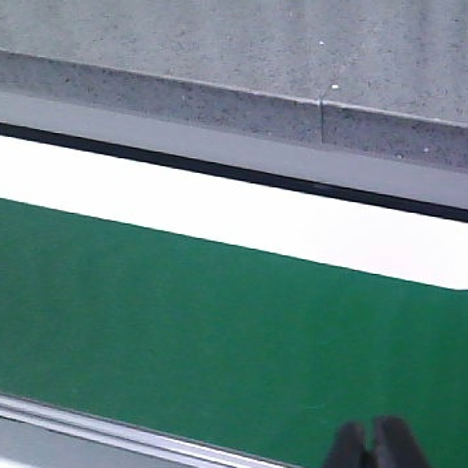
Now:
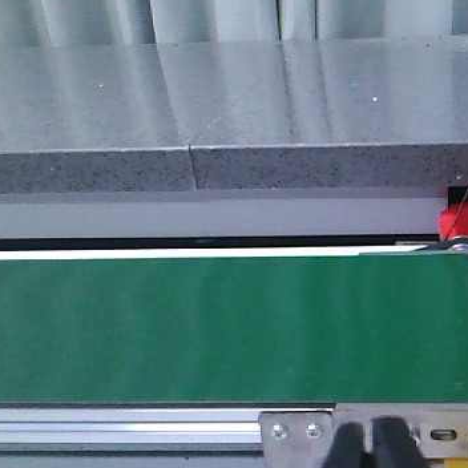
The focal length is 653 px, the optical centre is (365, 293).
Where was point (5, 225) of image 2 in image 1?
[132, 135]
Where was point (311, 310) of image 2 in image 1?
[422, 366]
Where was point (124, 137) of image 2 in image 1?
[256, 71]
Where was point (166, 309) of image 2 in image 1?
[285, 331]
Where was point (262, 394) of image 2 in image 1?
out of view
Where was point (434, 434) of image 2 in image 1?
out of view
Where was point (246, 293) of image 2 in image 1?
[361, 325]
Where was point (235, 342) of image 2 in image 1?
[347, 395]
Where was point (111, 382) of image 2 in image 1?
[231, 423]
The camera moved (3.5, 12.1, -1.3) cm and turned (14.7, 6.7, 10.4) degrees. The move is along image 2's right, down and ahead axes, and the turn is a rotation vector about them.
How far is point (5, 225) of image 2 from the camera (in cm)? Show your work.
Same point in image 1: (132, 135)
Lens distortion: too large to triangulate
Estimated depth: about 62.2 cm
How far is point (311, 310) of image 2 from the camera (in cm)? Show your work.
Same point in image 1: (422, 366)
Lens distortion: small
Without the rotation = (422, 366) rotated by (-14.7, -6.7, -10.4) degrees = (375, 538)
Disparity in y = 538 - 310 = 228 px
Pixels from centre = 538 - 293 = 245 px
Depth = (focal length * move down - pixels from centre * move ahead) / disparity = (653 * 12.1 - 245 * (-1.3)) / 228 = (7901.3 - (-318.5)) / 228 = 8219.8 / 228 = 36.1 cm
